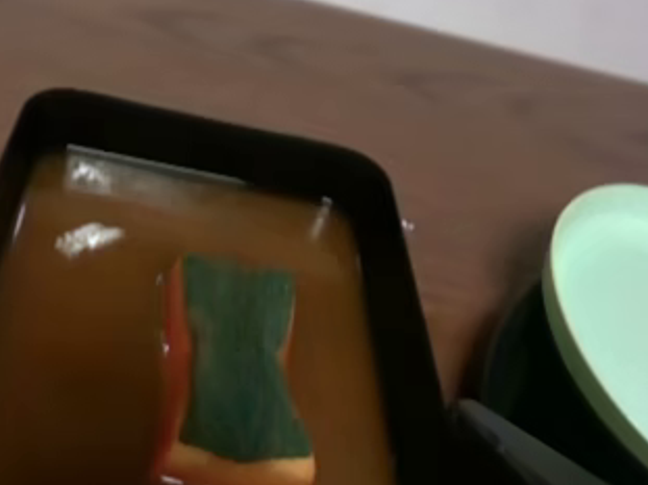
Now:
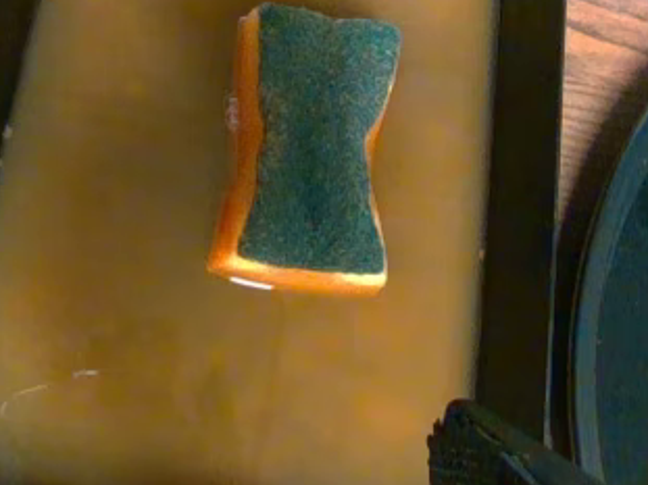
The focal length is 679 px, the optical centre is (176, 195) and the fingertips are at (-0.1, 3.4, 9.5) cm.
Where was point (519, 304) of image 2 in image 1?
out of view
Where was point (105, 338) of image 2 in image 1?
out of view
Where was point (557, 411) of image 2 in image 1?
out of view
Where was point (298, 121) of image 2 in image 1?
[222, 339]
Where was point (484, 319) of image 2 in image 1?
out of view
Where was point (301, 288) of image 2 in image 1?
out of view
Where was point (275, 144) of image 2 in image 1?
[204, 354]
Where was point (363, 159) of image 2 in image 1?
[279, 366]
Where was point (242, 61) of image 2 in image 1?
[170, 297]
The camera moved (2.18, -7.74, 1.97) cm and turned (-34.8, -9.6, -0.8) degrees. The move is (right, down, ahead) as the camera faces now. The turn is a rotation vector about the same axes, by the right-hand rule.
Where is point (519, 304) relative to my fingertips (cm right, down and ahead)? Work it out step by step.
Same point in image 1: out of view, so can't triangulate
Depth by eye ≈ 21.7 cm
Right of the camera = (x − centre x) × depth / focal length = (519 − 176) × 21.7 / 679 = 11.0 cm
Down from the camera = (y − centre y) × depth / focal length = (304 − 195) × 21.7 / 679 = 3.5 cm
From the fingertips = (right, down, depth) − fingertips = (11.0, 3.5, 21.7) − (-0.1, 3.4, 9.5) = (11.1, 0.1, 12.2) cm
Between the fingers? no
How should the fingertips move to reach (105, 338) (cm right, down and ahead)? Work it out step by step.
Same point in image 1: out of view, so can't triangulate
Depth by eye ≈ 22.6 cm
Right of the camera = (x − centre x) × depth / focal length = (105 − 176) × 22.6 / 679 = -2.4 cm
Down from the camera = (y − centre y) × depth / focal length = (338 − 195) × 22.6 / 679 = 4.8 cm
From the fingertips = (right, down, depth) − fingertips = (-2.4, 4.8, 22.6) − (-0.1, 3.4, 9.5) = (-2.3, 1.4, 13.1) cm
Between the fingers? no
